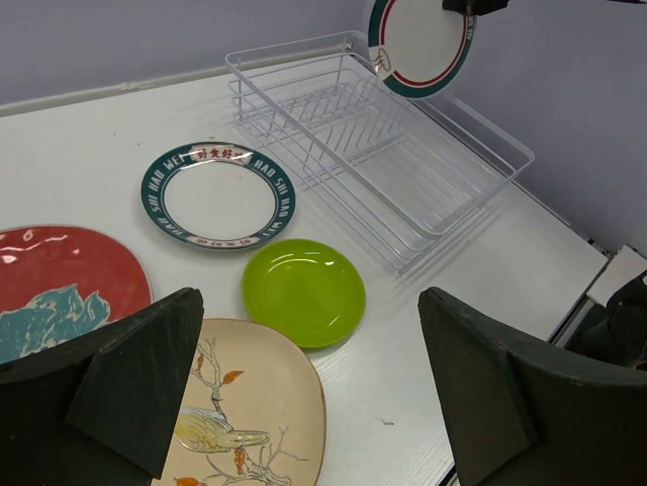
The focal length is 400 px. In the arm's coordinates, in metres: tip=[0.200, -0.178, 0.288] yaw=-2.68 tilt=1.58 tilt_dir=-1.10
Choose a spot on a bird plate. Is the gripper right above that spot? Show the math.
Bird plate: at (250, 425)
Spot straight below the gripper: (249, 456)
Offset right in the image ≈ -0.003 m
Offset up in the image ≈ 0.026 m
Image right, in the arm's axes = (cos(yaw), sin(yaw)) = (cos(-2.68), sin(-2.68)) = (-0.895, -0.445)
Image up, in the arm's axes = (-sin(yaw), cos(yaw)) = (0.445, -0.895)
Move = offset right * image right + offset up * image up = -0.003 * (-0.895, -0.445) + 0.026 * (0.445, -0.895) = (0.014, -0.022) m
Goal = tip + move = (0.200, -0.178) + (0.014, -0.022) = (0.214, -0.200) m
Distance to move = sqrt(0.014^2 + (-0.022)^2) = 0.026 m
Lined up (within 0.02 m)? 0.026 >= 0.02, so no
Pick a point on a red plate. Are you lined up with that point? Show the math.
Red plate: at (71, 280)
Spot straight below the gripper: (249, 456)
Offset right in the image ≈ -0.207 m
Offset up in the image ≈ 0.154 m
Image right, in the arm's axes = (cos(yaw), sin(yaw)) = (cos(-2.68), sin(-2.68)) = (-0.895, -0.445)
Image up, in the arm's axes = (-sin(yaw), cos(yaw)) = (0.445, -0.895)
Move = offset right * image right + offset up * image up = -0.207 * (-0.895, -0.445) + 0.154 * (0.445, -0.895) = (0.254, -0.046) m
Goal = tip + move = (0.200, -0.178) + (0.254, -0.046) = (0.454, -0.224) m
Distance to move = sqrt(0.254^2 + (-0.046)^2) = 0.258 m
Lined up (within 0.02 m)? 0.258 >= 0.02, so no
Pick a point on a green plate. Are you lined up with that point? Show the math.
Green plate: at (304, 291)
Spot straight below the gripper: (249, 456)
Offset right in the image ≈ 0.044 m
Offset up in the image ≈ 0.186 m
Image right, in the arm's axes = (cos(yaw), sin(yaw)) = (cos(-2.68), sin(-2.68)) = (-0.895, -0.445)
Image up, in the arm's axes = (-sin(yaw), cos(yaw)) = (0.445, -0.895)
Move = offset right * image right + offset up * image up = 0.044 * (-0.895, -0.445) + 0.186 * (0.445, -0.895) = (0.043, -0.186) m
Goal = tip + move = (0.200, -0.178) + (0.043, -0.186) = (0.243, -0.364) m
Distance to move = sqrt(0.043^2 + (-0.186)^2) = 0.191 m
Lined up (within 0.02 m)? 0.191 >= 0.02, so no
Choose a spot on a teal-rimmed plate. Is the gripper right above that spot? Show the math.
Teal-rimmed plate: at (214, 194)
Spot straight below the gripper: (249, 456)
Offset right in the image ≈ -0.087 m
Offset up in the image ≈ 0.319 m
Image right, in the arm's axes = (cos(yaw), sin(yaw)) = (cos(-2.68), sin(-2.68)) = (-0.895, -0.445)
Image up, in the arm's axes = (-sin(yaw), cos(yaw)) = (0.445, -0.895)
Move = offset right * image right + offset up * image up = -0.087 * (-0.895, -0.445) + 0.319 * (0.445, -0.895) = (0.220, -0.247) m
Goal = tip + move = (0.200, -0.178) + (0.220, -0.247) = (0.420, -0.425) m
Distance to move = sqrt(0.220^2 + (-0.247)^2) = 0.331 m
Lined up (within 0.02 m)? 0.331 >= 0.02, so no
